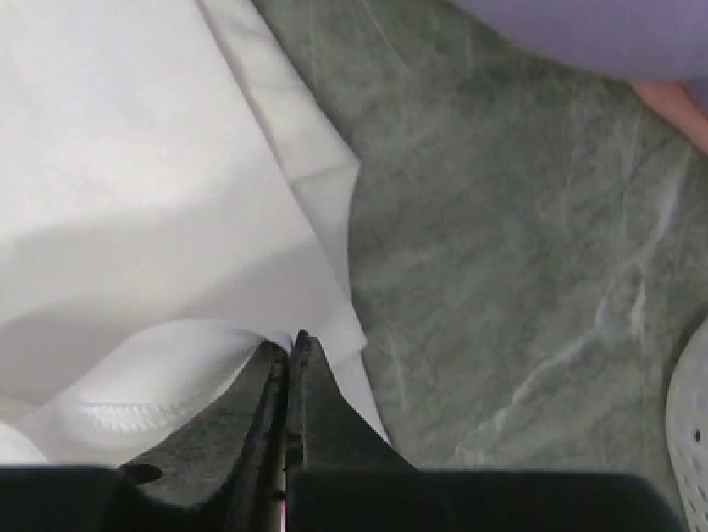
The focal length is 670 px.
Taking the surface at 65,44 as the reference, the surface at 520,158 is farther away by 3.6 cm.
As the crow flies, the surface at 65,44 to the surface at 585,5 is 15.5 cm.
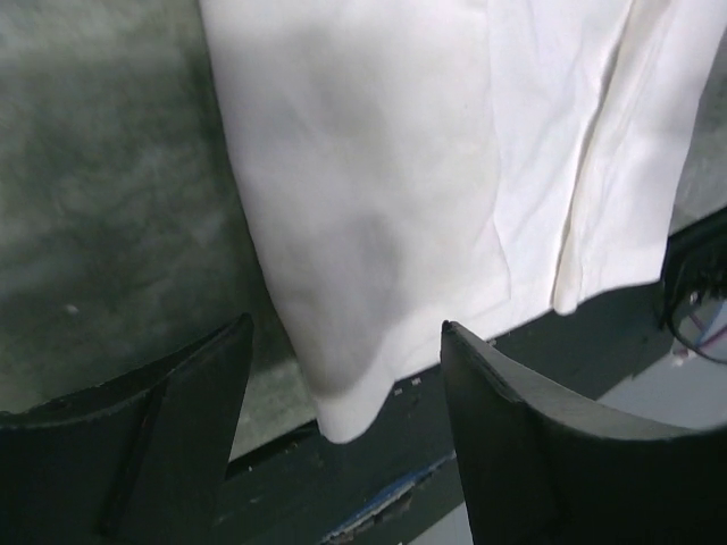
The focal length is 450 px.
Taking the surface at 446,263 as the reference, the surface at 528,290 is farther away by 4.7 cm.
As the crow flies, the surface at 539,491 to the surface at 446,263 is 13.3 cm.
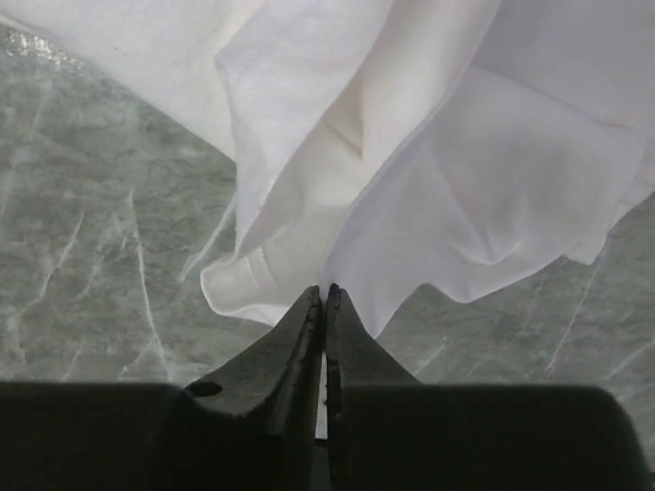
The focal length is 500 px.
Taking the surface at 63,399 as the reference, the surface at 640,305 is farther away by 19.9 cm.
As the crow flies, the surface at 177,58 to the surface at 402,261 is 11.3 cm.
